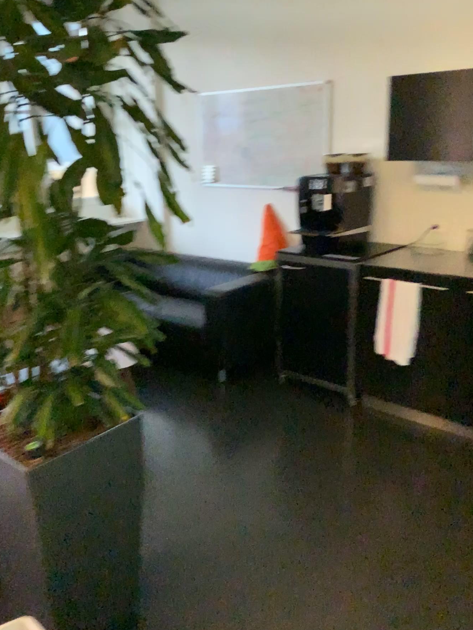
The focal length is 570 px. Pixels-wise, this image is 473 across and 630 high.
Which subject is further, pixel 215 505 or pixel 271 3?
pixel 271 3

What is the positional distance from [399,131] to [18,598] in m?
2.74

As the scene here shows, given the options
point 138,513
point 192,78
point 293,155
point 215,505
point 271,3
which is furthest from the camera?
point 192,78

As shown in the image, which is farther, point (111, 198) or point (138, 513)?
point (138, 513)

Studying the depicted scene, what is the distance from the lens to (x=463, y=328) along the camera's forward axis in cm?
282

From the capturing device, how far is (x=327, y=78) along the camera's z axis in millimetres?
3609

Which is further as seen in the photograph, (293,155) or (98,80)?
(293,155)

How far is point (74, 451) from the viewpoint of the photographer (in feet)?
5.33

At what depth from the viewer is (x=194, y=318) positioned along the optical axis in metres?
3.70

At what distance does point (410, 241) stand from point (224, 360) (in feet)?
4.68

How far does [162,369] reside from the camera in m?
4.03

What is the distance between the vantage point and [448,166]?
323 centimetres

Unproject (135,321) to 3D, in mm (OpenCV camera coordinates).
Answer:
(-285, 17, 1605)

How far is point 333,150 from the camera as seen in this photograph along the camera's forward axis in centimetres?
371

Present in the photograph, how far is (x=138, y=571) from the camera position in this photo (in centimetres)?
211

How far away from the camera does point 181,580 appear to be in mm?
2131

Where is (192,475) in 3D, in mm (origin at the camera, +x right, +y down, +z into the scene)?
(-218, 785, 2782)

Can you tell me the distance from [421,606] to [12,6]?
223cm

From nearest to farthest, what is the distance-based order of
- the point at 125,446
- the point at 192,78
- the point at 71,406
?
the point at 71,406
the point at 125,446
the point at 192,78

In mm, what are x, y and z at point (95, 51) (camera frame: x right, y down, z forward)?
(-349, -654, 1392)

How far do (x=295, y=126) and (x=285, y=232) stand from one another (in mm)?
744

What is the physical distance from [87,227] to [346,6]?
2570mm

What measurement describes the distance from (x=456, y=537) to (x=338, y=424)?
3.34 feet
